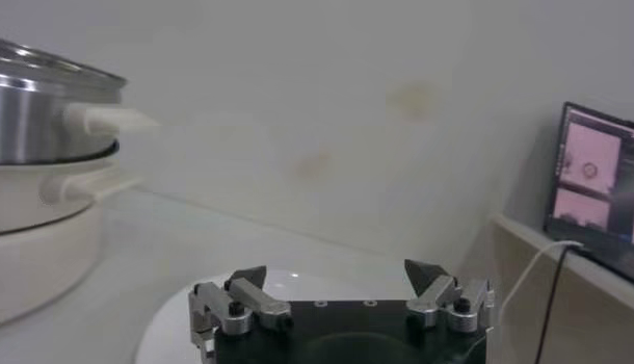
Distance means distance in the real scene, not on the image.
[INFO] the point at [358, 343] distance from the point at [432, 315]: 1.5 inches
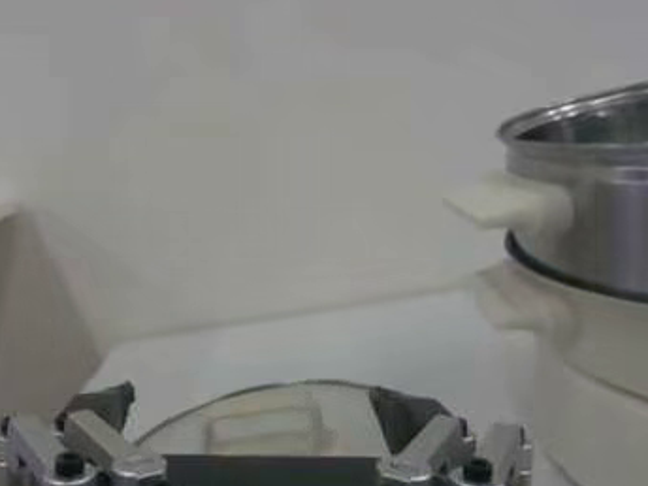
[INFO] the point at [10, 291] distance from the point at [332, 351]: 16.6 inches
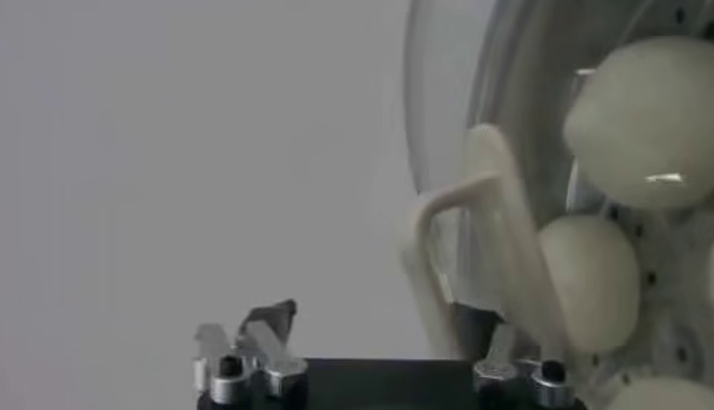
[INFO] the point at [221, 315] distance from the point at [27, 35]: 14.3 inches
